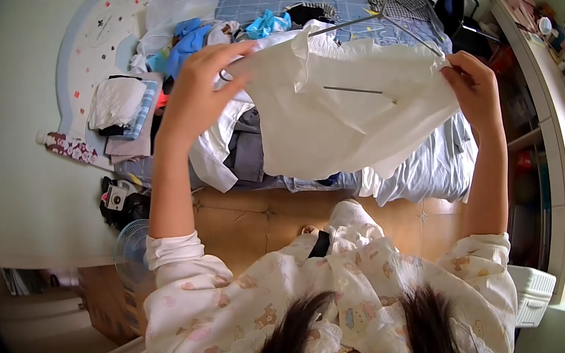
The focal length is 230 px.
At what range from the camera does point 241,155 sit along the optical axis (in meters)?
0.953

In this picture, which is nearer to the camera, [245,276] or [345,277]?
[345,277]

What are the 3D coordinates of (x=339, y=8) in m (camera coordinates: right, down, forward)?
(0.337, -1.056, 1.122)

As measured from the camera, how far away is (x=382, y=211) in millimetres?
1322

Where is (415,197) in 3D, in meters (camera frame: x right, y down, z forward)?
(0.629, 0.110, 0.962)

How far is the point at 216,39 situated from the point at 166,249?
113.8cm

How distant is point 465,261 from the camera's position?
9.29 inches

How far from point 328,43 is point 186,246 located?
35.2cm

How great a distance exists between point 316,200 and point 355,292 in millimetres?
1217

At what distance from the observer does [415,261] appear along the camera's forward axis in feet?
0.934

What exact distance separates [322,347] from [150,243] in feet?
0.933

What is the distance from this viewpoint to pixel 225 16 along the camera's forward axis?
1.233 meters

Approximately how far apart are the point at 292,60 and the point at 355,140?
23.1 centimetres

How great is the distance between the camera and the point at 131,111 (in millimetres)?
964

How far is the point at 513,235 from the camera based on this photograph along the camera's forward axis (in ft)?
3.947

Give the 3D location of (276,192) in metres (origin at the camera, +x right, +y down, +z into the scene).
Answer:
(-0.041, 0.102, 1.467)

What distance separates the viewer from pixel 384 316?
17.9cm

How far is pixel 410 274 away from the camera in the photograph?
258mm

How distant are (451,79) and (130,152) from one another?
53.88 inches
